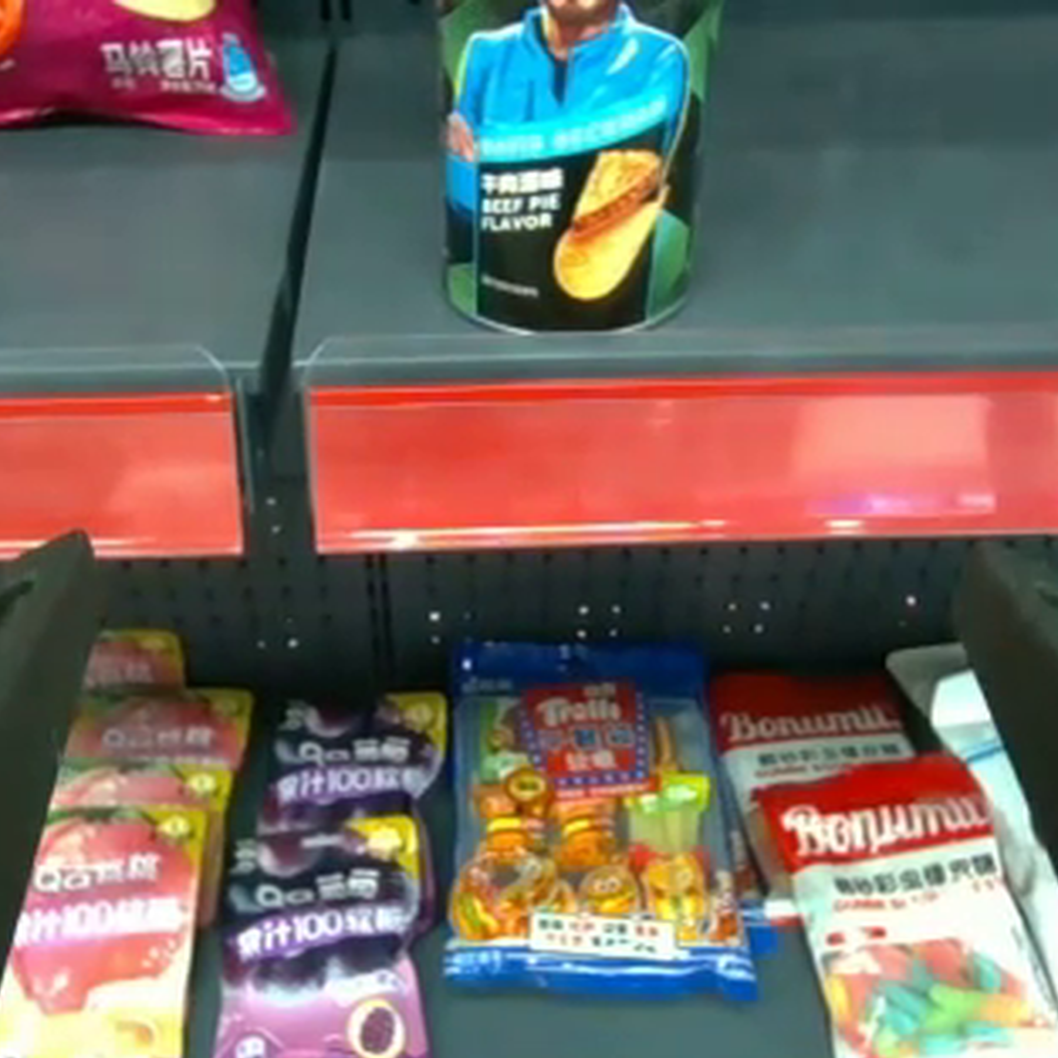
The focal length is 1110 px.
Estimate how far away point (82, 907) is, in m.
0.57
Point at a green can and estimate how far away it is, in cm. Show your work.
Position in the image: (579, 153)
Endpoints: (444, 165), (694, 165)
Apparent size = 694 - 444 = 250 px
Actual size: about 5.8 cm
Distance = focal length * actual size / apparent size = 1110 * 5.8 / 250 = 25.8 cm
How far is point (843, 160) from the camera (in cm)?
36.5
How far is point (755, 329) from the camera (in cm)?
27.1
